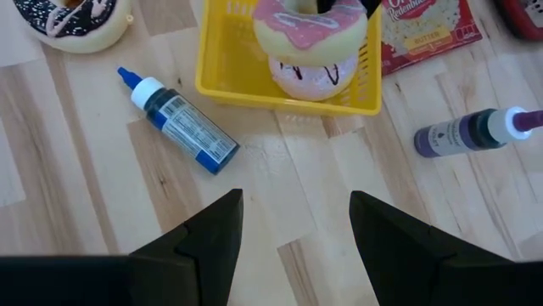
Input: If the blue bottle seen at (x=174, y=115) were packed so it is in the same image column as the white doughnut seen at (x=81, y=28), would that mean pushing it left?
Output: Yes
Input: If the photo were cut vertically halfway between the blue bottle seen at (x=174, y=115) and the white doughnut, would the white doughnut be on the right or left piece?
Output: Left
